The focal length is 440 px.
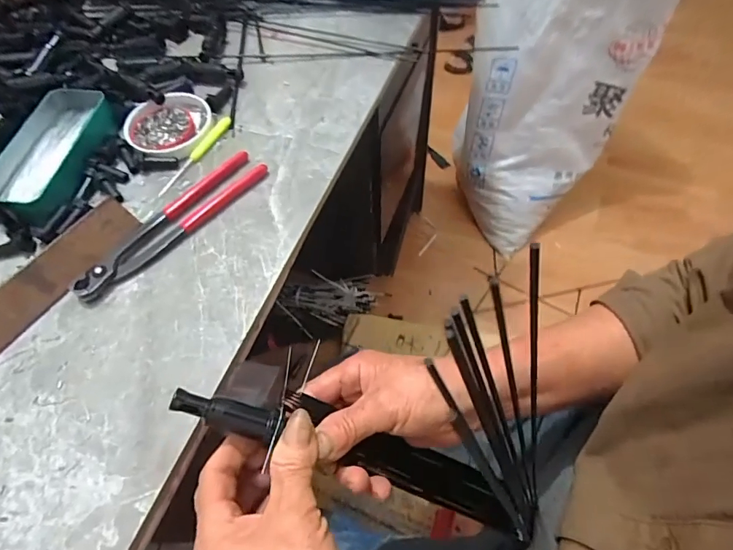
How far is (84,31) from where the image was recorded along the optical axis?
22.68 inches

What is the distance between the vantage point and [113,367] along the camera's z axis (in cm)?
35.5

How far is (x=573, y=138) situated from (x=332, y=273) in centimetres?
71.7

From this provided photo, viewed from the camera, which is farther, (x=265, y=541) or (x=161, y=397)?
(x=161, y=397)

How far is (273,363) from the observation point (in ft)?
3.77

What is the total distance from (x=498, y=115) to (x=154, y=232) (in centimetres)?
93.7

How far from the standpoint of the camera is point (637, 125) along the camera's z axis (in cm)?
172.7

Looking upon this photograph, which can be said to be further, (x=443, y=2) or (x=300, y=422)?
(x=443, y=2)

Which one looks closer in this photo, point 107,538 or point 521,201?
point 107,538

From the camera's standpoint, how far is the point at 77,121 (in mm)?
490

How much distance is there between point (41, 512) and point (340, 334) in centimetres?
94.3

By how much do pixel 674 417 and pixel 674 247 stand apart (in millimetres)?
1356

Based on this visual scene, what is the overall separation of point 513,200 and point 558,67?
13.88 inches

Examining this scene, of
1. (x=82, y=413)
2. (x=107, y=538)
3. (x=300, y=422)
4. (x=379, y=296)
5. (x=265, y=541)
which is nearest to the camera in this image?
(x=265, y=541)

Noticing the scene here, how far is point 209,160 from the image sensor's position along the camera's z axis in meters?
0.46

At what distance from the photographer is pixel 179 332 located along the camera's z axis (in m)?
0.37

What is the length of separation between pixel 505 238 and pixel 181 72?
1.01 meters

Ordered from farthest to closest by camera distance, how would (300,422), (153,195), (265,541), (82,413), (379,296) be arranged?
(379,296) > (153,195) > (82,413) > (300,422) > (265,541)

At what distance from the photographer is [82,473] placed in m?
0.31

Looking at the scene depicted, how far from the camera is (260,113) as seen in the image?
0.50m

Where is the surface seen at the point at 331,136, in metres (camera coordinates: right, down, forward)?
(-0.037, -0.148, 0.475)

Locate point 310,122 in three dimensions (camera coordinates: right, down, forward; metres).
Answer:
(-0.062, -0.168, 0.488)

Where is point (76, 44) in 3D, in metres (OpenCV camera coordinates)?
(-0.356, -0.283, 0.549)
